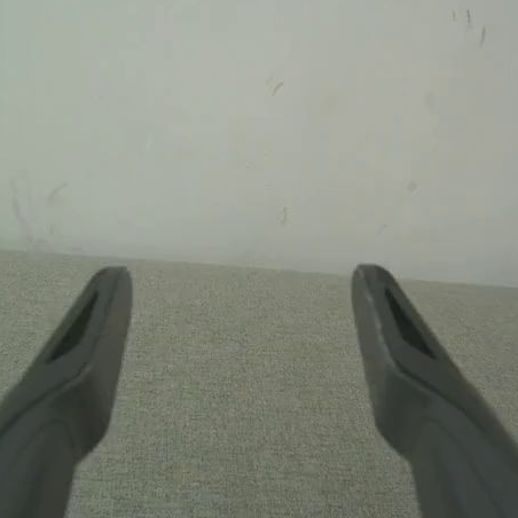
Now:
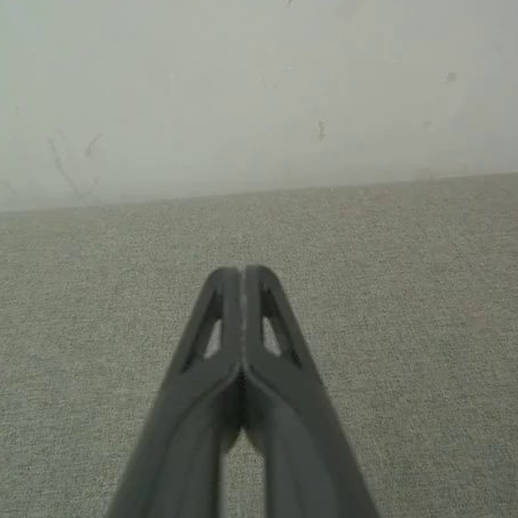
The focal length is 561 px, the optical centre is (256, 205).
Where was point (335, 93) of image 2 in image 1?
[302, 182]
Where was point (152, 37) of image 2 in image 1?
[137, 98]
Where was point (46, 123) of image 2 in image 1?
[10, 163]
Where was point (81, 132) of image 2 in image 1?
[45, 178]
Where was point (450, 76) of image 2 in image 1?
[411, 184]
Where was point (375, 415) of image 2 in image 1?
[324, 502]
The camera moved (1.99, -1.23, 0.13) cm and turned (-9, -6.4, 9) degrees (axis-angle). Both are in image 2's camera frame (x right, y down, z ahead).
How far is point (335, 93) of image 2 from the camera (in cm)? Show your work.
Match in image 1: (302, 182)
Lens distortion: small
Corrected for the turn = (302, 182) rotated by (9, 6.4, -9) degrees = (356, 79)
Shift in x = 356 - 335 = 21 px
Pixels from centre = 356 - 256 = 100 px
Depth = (focal length * move right - pixels from centre * move ahead) / shift = (561 * 1.99 - 100 * 0.13) / 21 = (1116.39 - 13) / 21 = 1103.39 / 21 = 52.5 cm
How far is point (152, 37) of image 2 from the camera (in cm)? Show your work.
Match in image 1: (137, 98)
Lens distortion: small
Corrected for the turn = (137, 98) rotated by (9, 6.4, -9) degrees = (175, 22)
Shift in x = 175 - 152 = 23 px
Pixels from centre = 175 - 256 = -81 px
Depth = (focal length * move right - pixels from centre * move ahead) / shift = (561 * 1.99 - (-81) * 0.13) / 23 = (1116.39 - (-10.53)) / 23 = 1126.92 / 23 = 49.0 cm
